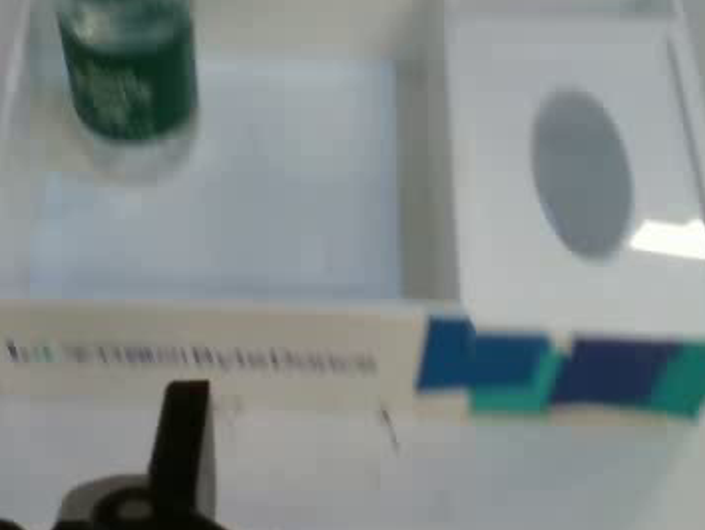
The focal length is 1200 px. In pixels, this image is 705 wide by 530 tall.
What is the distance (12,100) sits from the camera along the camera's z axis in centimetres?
52.5

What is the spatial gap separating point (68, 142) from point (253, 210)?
0.335 ft

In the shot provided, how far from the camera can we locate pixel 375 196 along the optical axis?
0.58 metres

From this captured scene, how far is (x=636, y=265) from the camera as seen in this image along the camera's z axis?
1.600 ft

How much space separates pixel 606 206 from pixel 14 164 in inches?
10.14

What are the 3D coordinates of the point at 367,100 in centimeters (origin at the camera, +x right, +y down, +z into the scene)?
(0.8, -8.4, 61.6)

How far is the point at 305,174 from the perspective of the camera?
0.59 meters

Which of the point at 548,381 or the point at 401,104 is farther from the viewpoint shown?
the point at 401,104

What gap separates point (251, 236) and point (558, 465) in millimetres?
172

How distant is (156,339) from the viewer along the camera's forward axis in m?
0.48

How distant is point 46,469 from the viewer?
0.51m

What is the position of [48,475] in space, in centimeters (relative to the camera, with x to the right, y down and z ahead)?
(-12.7, 8.8, 50.4)

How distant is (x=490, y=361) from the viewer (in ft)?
1.61

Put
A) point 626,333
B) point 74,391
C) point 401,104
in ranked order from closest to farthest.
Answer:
1. point 626,333
2. point 74,391
3. point 401,104

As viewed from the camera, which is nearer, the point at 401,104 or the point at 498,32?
the point at 498,32

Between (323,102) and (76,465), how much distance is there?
8.82 inches

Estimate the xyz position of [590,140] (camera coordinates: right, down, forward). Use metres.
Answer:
(0.102, -0.054, 0.529)

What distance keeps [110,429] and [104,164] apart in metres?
0.13

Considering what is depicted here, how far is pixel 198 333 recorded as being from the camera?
1.576ft

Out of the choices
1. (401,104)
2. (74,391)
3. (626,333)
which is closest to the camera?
(626,333)

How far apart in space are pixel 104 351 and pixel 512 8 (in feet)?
0.85

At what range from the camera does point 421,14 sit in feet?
1.96

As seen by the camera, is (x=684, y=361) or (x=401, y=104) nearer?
(x=684, y=361)
